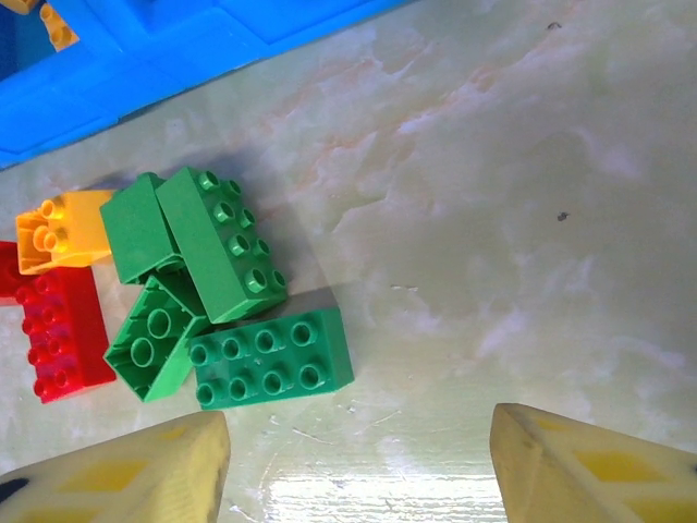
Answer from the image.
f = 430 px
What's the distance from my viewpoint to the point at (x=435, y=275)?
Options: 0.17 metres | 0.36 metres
0.17 metres

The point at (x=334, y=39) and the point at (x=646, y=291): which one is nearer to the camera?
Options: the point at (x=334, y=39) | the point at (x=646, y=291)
the point at (x=646, y=291)

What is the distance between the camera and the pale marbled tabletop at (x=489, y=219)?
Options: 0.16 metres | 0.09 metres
0.16 metres

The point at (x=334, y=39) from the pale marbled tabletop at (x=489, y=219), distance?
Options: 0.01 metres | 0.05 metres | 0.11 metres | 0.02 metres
0.11 metres

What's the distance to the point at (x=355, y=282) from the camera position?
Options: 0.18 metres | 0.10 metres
0.18 metres

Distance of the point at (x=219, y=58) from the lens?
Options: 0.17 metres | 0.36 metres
0.17 metres

